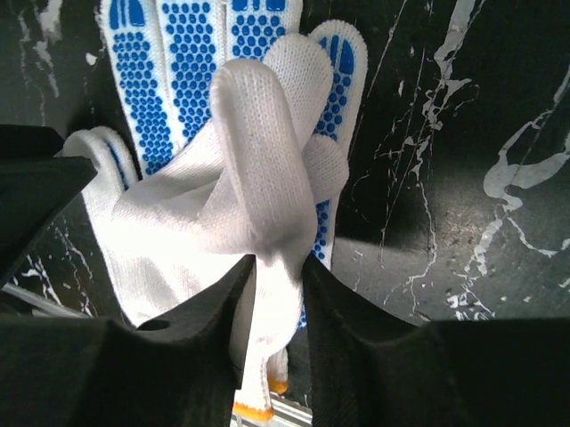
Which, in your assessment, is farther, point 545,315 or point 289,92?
point 545,315

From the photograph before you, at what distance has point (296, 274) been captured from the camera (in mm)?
142

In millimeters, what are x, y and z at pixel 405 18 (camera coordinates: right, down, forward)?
(39, -65, 113)

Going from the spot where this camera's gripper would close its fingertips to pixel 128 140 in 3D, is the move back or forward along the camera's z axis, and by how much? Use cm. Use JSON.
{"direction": "forward", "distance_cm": 2.9}

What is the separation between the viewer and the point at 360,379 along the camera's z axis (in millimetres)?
51

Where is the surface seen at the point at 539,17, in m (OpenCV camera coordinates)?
(0.075, -0.059, 0.102)

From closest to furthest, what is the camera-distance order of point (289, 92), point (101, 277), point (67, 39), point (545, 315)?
point (289, 92) < point (545, 315) < point (67, 39) < point (101, 277)

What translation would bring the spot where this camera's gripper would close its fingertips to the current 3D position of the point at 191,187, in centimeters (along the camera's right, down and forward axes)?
(-4.1, -3.3, 1.1)

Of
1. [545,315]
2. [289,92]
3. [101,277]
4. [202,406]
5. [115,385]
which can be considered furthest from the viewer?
[101,277]

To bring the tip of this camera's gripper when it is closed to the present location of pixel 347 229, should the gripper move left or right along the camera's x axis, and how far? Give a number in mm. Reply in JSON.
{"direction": "right", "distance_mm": 30}

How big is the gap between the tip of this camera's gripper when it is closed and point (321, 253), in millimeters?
24

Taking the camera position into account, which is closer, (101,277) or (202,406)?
(202,406)

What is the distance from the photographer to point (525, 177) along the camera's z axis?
0.122 metres

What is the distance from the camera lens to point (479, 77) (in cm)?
11.3

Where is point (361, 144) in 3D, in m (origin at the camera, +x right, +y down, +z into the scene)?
(0.030, -0.029, 0.137)

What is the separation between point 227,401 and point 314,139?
0.294 ft

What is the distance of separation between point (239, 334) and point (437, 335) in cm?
7.1

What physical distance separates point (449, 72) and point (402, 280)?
88mm

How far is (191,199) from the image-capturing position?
5.93 inches

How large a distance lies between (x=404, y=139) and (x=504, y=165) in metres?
0.036

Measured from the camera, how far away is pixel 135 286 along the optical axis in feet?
0.631

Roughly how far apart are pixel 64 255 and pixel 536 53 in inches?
11.32

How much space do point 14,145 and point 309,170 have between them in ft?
0.504

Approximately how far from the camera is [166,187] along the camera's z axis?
162 mm

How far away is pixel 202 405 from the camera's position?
0.203ft

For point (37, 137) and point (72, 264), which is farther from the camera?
point (72, 264)

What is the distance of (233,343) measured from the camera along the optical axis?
86 mm
